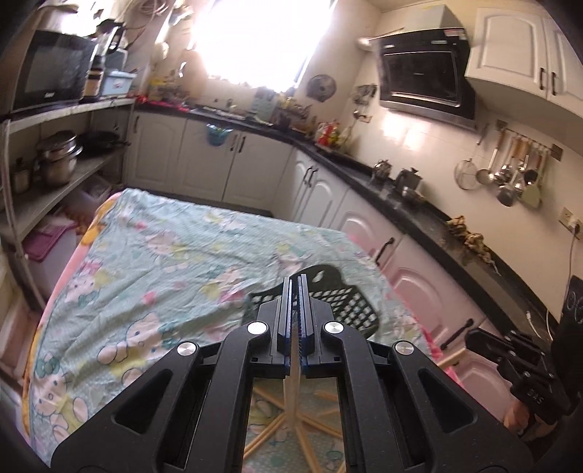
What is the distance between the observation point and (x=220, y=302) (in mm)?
351

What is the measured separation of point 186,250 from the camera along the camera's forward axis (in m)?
0.43

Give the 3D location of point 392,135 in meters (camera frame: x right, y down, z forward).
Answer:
(0.758, -0.720, 1.448)

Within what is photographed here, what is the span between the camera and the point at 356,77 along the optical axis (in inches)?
74.46

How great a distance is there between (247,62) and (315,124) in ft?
3.06

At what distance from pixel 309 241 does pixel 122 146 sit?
1.43 m

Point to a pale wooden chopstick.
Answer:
(293, 393)

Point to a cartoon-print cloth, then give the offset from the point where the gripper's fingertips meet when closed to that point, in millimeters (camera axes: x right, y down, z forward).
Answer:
(164, 262), offset (-240, 24, 245)

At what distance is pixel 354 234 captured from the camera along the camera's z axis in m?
0.92

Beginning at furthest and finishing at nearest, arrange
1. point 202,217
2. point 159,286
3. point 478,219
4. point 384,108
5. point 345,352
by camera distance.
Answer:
point 384,108, point 478,219, point 202,217, point 159,286, point 345,352

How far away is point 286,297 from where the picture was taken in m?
0.10

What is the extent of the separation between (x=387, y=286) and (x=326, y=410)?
0.41 meters

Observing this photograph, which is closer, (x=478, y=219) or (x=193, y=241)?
(x=193, y=241)

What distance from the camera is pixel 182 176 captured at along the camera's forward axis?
150.7 centimetres

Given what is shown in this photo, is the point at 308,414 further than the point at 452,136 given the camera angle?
No

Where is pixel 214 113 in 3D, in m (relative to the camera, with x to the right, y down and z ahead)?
(-0.583, -0.900, 1.474)

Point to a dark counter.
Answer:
(419, 215)

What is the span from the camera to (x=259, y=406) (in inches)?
8.73

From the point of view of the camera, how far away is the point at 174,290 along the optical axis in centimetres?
33.3

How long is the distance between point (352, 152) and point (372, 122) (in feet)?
1.11
